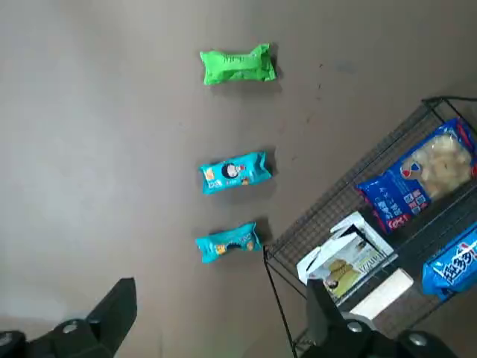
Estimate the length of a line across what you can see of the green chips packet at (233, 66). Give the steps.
Real size: about 11.4 cm
Edges: (205, 70), (270, 61)
Size in pixels = sqrt((270 - 205)^2 + (70 - 61)^2) = 66 px
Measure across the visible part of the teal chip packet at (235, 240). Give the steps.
Real size: about 10.8 cm
Edges: (201, 251), (256, 235)
Size in pixels = sqrt((256 - 201)^2 + (251 - 235)^2) = 57 px
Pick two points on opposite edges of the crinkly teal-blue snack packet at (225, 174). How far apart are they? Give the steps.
Real size: about 11.3 cm
Edges: (203, 179), (264, 166)
Size in pixels = sqrt((264 - 203)^2 + (179 - 166)^2) = 62 px
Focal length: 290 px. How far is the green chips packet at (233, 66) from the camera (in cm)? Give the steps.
Depth = focal length * real size / size in pixels = 290 * 11.4 / 66 = 50.1 cm
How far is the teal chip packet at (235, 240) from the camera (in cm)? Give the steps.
Depth = focal length * real size / size in pixels = 290 * 10.8 / 57 = 54.9 cm
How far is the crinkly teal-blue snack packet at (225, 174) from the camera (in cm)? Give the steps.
Depth = focal length * real size / size in pixels = 290 * 11.3 / 62 = 52.9 cm
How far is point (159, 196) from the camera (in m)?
0.57
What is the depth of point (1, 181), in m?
0.59
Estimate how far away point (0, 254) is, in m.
0.62
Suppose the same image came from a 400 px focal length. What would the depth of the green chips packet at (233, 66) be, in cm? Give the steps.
Depth = focal length * real size / size in pixels = 400 * 11.4 / 66 = 69.1 cm
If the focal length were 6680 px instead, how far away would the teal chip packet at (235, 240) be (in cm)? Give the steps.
Depth = focal length * real size / size in pixels = 6680 * 10.8 / 57 = 1265.7 cm
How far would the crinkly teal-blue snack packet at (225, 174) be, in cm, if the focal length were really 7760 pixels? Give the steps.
Depth = focal length * real size / size in pixels = 7760 * 11.3 / 62 = 1414.3 cm
